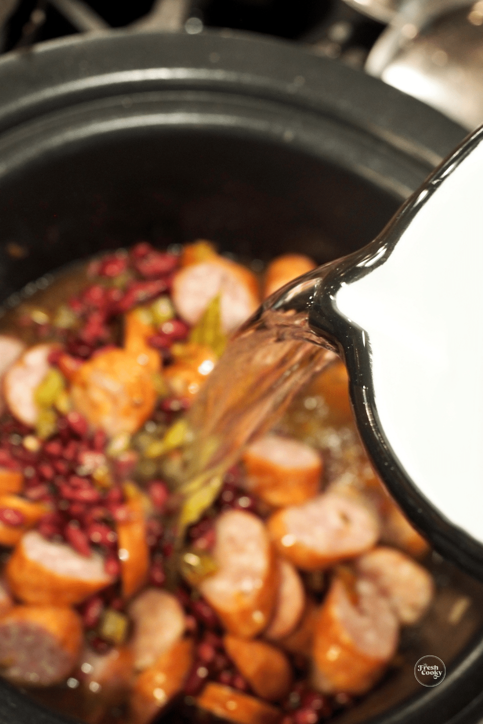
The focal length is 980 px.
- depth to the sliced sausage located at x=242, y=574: 32.7 cm.
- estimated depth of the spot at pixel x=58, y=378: 35.2 cm.
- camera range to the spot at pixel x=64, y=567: 31.6 cm.
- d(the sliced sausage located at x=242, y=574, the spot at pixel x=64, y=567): 5.9 cm.
